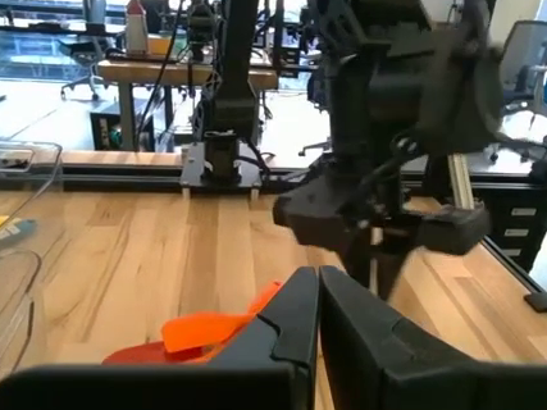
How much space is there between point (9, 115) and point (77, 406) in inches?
168.05

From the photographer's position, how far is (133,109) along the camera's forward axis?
6.131ft

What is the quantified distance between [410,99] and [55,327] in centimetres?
36.0

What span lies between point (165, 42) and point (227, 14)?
1596mm

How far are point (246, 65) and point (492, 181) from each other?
481 millimetres

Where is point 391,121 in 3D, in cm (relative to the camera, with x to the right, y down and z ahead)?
(7.8, -5.6, 27.4)

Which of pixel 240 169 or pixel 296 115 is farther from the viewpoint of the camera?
pixel 296 115

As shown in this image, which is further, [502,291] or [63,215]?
[63,215]

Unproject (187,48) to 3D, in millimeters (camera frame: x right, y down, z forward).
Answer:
(-382, -698, 1862)

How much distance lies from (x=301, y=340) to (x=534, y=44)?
4.32 m

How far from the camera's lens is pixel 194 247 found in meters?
0.52

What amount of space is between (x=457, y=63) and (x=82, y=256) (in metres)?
0.44

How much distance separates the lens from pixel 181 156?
2.543 feet

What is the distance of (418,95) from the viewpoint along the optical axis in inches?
9.84

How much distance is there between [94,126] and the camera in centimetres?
235.0

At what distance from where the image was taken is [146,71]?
5.677 feet

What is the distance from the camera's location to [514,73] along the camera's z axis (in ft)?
11.63

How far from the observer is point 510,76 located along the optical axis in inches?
139.74

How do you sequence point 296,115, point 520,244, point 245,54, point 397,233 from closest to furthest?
point 397,233 < point 245,54 < point 520,244 < point 296,115

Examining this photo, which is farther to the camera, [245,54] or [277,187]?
[277,187]

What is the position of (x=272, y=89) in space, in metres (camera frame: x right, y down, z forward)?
(-0.005, -0.495, 1.784)

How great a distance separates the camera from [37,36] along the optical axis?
3.69 metres

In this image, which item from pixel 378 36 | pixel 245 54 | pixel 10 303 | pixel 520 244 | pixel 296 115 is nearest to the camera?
pixel 378 36
